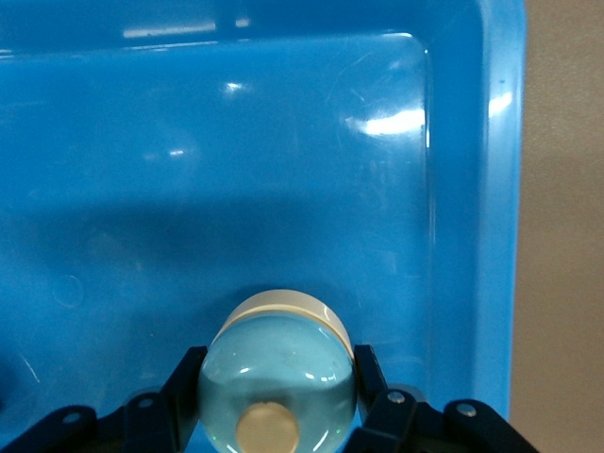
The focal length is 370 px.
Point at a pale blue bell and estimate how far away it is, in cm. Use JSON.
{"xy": [277, 373], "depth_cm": 11.6}
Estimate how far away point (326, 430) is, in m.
0.118
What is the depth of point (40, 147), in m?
0.166
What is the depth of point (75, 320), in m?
0.179
